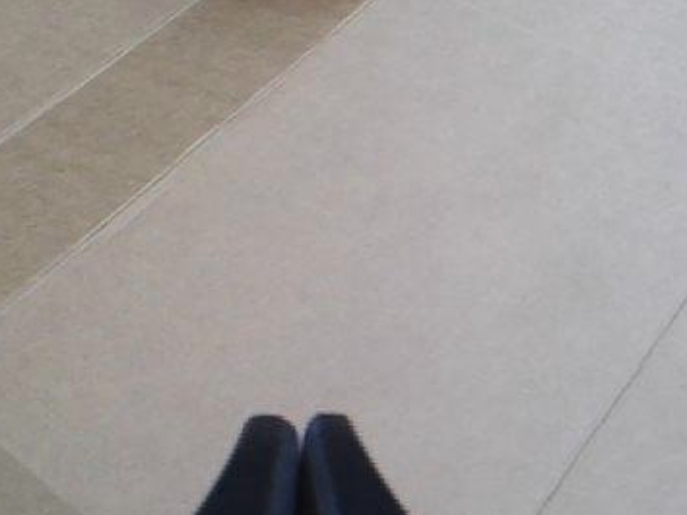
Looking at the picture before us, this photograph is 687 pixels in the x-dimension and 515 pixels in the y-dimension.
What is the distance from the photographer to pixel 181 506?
0.29 meters

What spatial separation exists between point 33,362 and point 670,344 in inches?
8.50

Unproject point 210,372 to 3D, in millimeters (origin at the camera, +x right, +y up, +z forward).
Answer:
(-45, -39, 325)

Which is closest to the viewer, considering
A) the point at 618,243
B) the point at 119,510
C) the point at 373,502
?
the point at 373,502

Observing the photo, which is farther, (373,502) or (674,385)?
(674,385)

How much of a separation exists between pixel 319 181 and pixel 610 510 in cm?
16.6

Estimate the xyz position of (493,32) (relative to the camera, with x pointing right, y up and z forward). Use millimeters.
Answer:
(69, 104, 445)

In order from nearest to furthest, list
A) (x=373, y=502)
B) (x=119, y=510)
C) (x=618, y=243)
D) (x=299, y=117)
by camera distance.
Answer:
1. (x=373, y=502)
2. (x=119, y=510)
3. (x=618, y=243)
4. (x=299, y=117)

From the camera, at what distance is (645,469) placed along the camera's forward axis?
29.8 centimetres

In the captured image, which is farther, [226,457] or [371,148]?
[371,148]

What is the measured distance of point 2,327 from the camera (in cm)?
34.2

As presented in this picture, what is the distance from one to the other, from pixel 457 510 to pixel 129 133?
217mm

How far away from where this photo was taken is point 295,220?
370mm

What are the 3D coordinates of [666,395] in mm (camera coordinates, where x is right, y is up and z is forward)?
(102, -43, 314)

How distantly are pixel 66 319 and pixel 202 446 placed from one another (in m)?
0.08

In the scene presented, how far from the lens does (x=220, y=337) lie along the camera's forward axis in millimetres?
334

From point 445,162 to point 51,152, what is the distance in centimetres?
16.7

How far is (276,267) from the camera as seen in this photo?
13.98 inches

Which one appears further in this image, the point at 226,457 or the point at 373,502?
the point at 226,457

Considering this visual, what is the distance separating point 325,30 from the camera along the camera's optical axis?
45.3 centimetres

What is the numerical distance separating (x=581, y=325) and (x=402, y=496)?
3.50 inches

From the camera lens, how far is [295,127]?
0.41 metres

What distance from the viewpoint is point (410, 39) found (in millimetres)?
443
